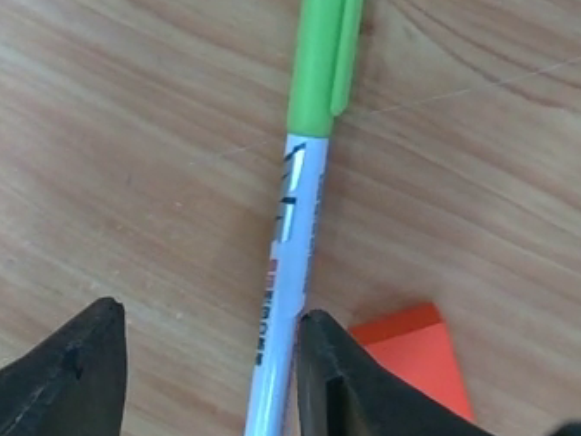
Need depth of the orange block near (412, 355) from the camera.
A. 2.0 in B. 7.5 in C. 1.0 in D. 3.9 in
B.

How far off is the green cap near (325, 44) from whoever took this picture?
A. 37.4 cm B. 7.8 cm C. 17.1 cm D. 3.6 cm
C.

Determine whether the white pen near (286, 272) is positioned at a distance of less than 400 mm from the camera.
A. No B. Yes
B.

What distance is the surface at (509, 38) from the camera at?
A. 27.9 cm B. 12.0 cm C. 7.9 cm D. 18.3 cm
D.

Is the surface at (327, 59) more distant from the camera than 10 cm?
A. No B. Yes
B.

